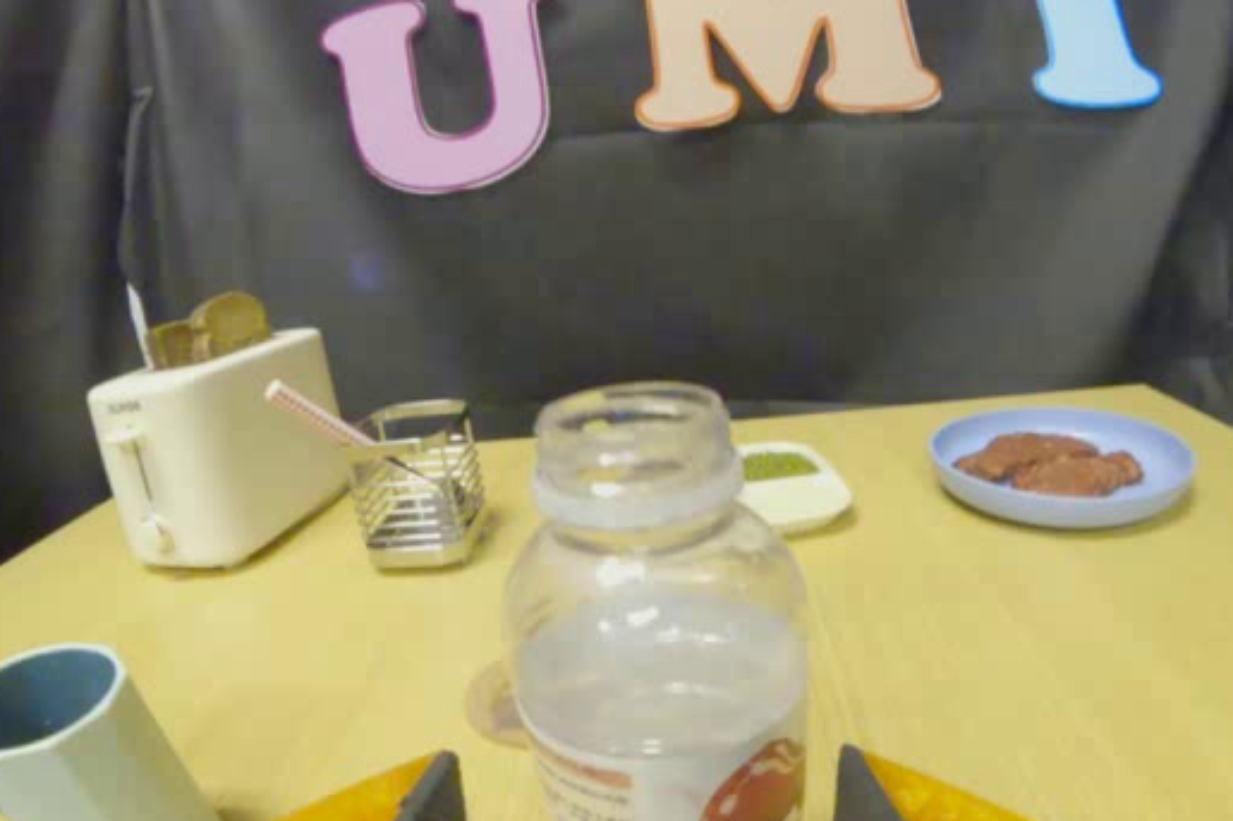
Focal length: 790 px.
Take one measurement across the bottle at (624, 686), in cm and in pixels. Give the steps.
True size ≈ 5.4 cm
Edges: (511, 686), (805, 686)
Size in pixels = 805 − 511 = 294 px
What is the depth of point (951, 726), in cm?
27.3
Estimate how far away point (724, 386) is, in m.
0.850
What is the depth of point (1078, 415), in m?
0.537
